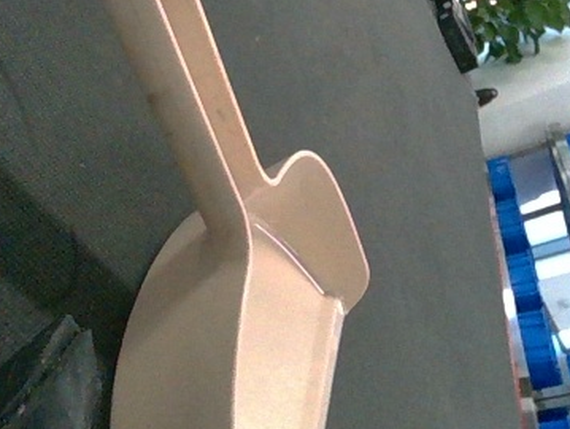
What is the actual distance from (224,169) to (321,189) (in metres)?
0.150

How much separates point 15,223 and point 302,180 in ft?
0.488

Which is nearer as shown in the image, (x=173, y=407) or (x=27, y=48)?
(x=173, y=407)

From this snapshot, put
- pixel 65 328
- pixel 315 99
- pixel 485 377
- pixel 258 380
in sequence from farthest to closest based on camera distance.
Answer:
pixel 485 377
pixel 315 99
pixel 258 380
pixel 65 328

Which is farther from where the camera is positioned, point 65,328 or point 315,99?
point 315,99

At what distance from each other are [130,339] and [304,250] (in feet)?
0.524

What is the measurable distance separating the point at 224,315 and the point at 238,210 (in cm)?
3.3

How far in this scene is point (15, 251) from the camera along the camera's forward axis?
0.208m

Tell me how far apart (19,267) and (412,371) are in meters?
0.380

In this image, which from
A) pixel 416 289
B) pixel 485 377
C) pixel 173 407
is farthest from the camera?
pixel 485 377

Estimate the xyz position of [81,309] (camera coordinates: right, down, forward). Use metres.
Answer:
(-0.071, 0.033, 0.225)

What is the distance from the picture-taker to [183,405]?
0.634ft

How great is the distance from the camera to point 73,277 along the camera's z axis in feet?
0.743

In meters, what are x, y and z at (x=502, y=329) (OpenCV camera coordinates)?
(0.303, 0.159, 0.886)

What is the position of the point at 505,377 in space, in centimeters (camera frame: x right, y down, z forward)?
(28.2, 20.7, 81.4)

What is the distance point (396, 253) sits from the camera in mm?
575

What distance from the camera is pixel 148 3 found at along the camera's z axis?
0.555ft

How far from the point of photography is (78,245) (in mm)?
232

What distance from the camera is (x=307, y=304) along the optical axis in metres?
0.370

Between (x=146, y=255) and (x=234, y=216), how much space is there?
0.076 metres

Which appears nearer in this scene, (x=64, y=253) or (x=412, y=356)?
(x=64, y=253)

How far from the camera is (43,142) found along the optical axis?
0.758ft

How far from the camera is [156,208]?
279 millimetres
